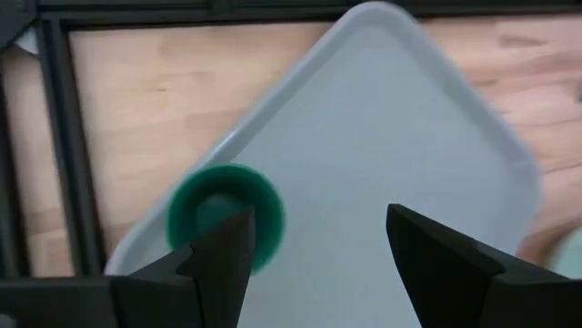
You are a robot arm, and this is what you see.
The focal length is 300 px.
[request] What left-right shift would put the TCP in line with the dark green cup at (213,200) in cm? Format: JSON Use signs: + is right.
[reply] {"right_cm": -9.1}
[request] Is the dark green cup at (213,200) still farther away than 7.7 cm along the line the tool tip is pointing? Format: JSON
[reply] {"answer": true}
